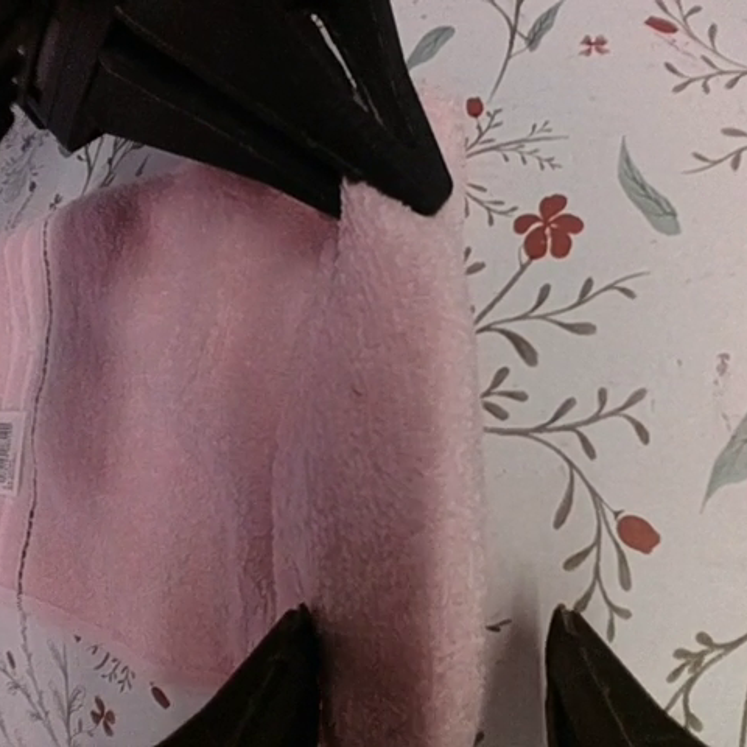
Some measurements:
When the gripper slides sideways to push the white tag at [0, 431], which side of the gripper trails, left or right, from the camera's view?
right
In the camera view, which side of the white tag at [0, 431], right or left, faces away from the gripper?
left
